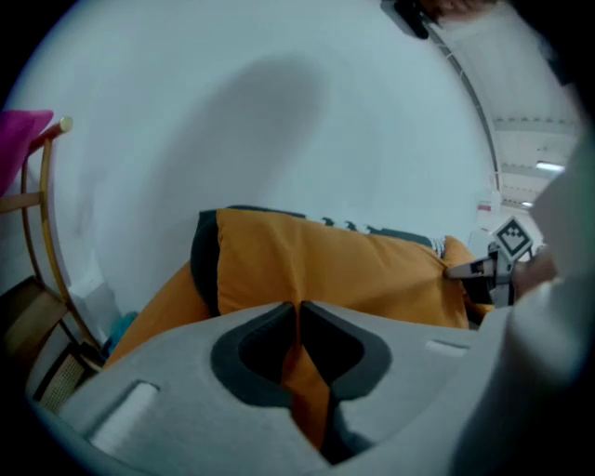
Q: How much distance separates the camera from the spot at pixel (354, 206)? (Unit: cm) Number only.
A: 37.0
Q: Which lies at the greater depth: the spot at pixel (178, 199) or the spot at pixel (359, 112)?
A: spot at pixel (359, 112)
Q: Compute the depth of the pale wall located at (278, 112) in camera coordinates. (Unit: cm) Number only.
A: 25.2
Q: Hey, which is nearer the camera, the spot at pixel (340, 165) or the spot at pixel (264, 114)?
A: spot at pixel (264, 114)
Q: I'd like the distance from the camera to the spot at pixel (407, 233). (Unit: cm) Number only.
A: 45.8
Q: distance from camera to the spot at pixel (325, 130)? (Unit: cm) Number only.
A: 29.4
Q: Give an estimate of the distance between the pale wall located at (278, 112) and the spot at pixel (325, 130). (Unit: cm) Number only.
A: 12.1
